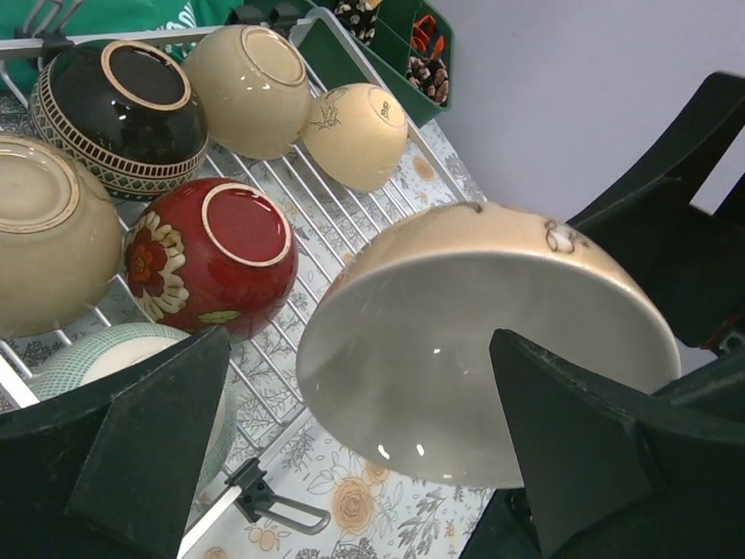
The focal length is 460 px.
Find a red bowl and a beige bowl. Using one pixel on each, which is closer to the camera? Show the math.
Red bowl: at (211, 255), depth ≈ 26.1 cm
Beige bowl: at (355, 131), depth ≈ 41.5 cm
Depths: 26.1 < 41.5
Answer: red bowl
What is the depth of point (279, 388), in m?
0.369
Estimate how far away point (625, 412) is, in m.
0.079
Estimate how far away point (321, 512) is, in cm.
34.7
